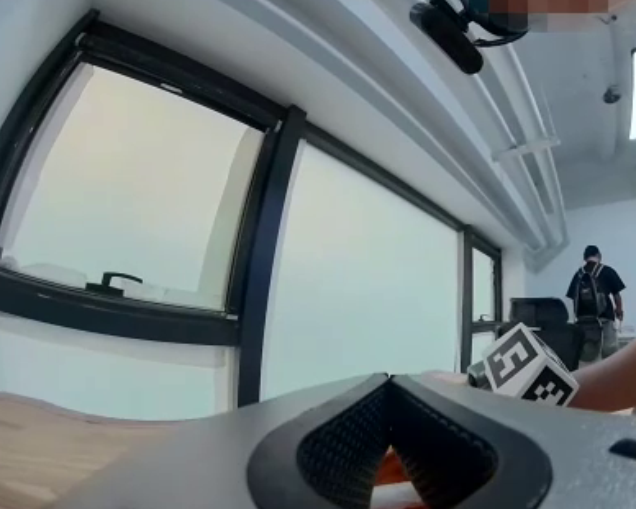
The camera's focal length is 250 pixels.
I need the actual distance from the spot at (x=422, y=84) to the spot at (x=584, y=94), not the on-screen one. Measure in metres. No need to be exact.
around 2.39 metres

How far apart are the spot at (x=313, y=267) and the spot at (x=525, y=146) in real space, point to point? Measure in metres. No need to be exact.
around 1.38 metres

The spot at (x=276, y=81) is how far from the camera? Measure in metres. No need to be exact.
around 0.90 metres

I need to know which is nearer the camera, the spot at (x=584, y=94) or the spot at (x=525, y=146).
the spot at (x=525, y=146)

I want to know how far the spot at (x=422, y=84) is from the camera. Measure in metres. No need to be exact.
around 0.97 metres

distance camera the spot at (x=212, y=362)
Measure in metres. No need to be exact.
around 0.83 metres

